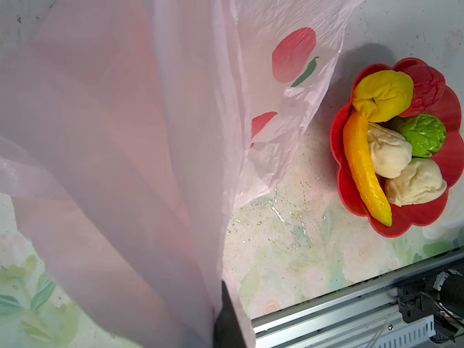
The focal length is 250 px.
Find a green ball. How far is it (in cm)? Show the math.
Location: (422, 128)
Edges: (407, 141), (436, 117)
Size in pixels = √((436 - 407)² + (141 - 117)²) = 38 px
True size ≈ 5.6 cm
Depth = focal length · true size / size in pixels = 250 · 5.6 / 38 = 36.8 cm
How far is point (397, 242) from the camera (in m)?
0.455
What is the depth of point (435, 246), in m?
0.475
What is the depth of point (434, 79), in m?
0.353
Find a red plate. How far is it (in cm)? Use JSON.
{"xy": [420, 214], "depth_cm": 40.3}
